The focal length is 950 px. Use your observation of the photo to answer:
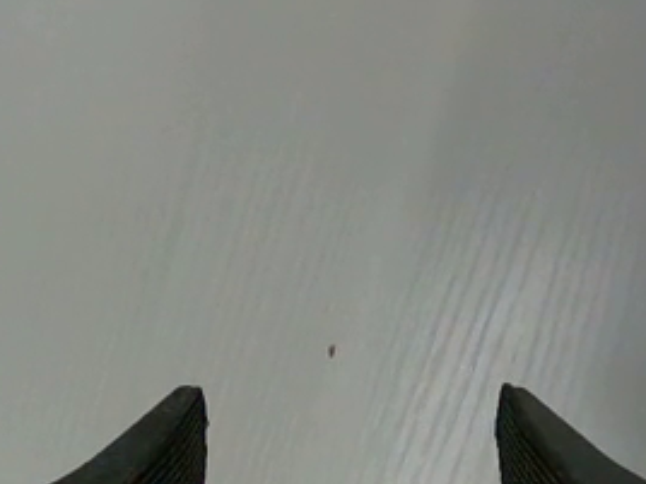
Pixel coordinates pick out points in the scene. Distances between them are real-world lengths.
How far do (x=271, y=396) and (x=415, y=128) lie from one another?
88 millimetres

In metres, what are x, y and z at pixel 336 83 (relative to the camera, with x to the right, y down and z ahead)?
(0.004, -0.045, 0.272)

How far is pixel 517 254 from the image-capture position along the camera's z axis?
243 millimetres

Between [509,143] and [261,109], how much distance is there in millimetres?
78

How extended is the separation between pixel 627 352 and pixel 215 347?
0.122 meters

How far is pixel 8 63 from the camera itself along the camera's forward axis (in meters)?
0.335

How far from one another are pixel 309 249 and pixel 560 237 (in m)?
0.073

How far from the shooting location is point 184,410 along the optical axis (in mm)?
136

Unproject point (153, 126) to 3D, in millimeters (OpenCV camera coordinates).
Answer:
(-53, -36, 302)

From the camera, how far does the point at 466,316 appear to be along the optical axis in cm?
24.8

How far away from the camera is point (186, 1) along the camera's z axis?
299 millimetres

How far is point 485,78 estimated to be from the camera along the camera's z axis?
250 millimetres

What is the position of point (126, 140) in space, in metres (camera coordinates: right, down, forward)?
(-0.063, -0.032, 0.307)

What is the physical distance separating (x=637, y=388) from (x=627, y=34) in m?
0.088

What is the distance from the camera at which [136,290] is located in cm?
30.1

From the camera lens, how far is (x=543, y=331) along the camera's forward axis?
0.781 ft

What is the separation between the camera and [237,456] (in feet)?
0.915

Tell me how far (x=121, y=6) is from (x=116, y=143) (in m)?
0.045
